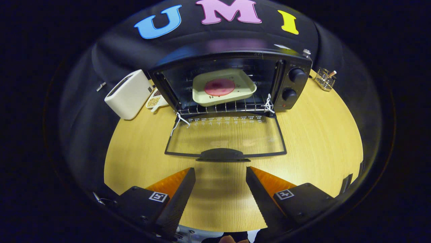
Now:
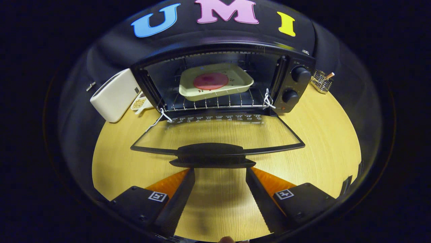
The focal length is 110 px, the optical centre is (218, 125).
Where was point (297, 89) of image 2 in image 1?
[296, 89]
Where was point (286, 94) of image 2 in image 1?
[285, 93]
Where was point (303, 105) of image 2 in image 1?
[305, 102]
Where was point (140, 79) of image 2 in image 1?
[158, 83]
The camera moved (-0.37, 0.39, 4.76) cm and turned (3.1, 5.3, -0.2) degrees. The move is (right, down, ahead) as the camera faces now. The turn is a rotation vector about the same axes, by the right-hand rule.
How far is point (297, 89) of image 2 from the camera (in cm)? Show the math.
Same point in image 1: (296, 89)
Lens distortion: too large to triangulate
Estimated depth ~ 17.1 cm
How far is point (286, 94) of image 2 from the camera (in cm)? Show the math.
Same point in image 1: (285, 93)
Lens distortion: too large to triangulate
Estimated depth ~ 18.2 cm
